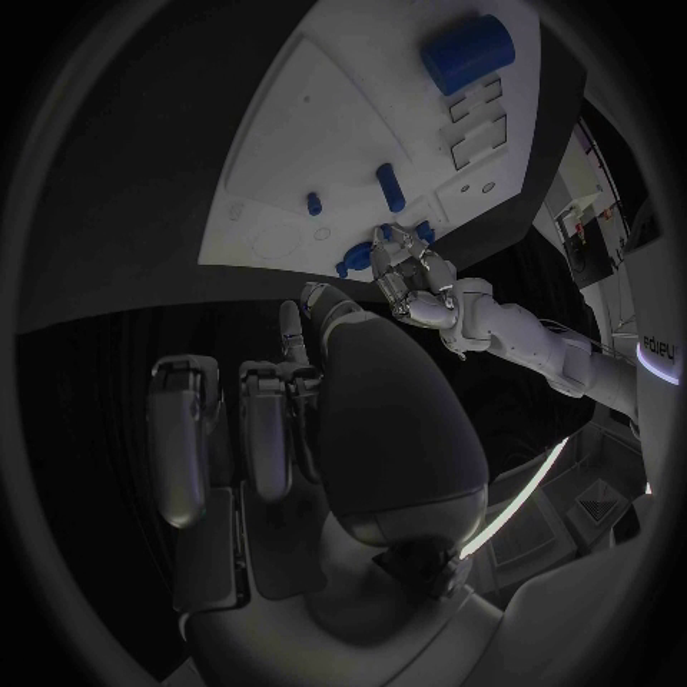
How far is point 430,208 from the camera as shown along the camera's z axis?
244 millimetres

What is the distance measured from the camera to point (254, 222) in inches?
7.01

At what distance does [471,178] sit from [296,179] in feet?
0.740

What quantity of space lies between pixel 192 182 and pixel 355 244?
0.236 metres

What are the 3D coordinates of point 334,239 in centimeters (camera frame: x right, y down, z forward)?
(-0.7, -12.0, 26.5)

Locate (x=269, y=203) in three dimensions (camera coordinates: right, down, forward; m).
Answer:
(-0.062, -0.101, 0.150)

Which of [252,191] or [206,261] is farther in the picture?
[206,261]

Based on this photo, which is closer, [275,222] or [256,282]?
[275,222]

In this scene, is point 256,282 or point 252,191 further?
point 256,282

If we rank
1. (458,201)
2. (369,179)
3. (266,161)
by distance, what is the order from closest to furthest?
(266,161), (369,179), (458,201)

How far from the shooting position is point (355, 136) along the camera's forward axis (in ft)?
0.377

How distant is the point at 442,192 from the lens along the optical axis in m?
0.210

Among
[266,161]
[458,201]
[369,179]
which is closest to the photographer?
[266,161]

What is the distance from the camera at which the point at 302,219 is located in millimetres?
202

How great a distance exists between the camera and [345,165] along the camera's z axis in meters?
0.139

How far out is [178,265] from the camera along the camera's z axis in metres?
0.181

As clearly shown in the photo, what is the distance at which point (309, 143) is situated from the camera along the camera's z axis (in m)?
0.111

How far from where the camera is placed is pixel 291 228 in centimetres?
21.0

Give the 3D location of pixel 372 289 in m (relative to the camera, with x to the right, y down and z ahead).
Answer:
(0.103, -0.130, 0.573)

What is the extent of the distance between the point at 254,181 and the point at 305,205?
2.28 inches

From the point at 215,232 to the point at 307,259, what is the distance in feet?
0.491

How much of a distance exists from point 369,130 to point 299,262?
0.201m

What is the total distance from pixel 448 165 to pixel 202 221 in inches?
10.94
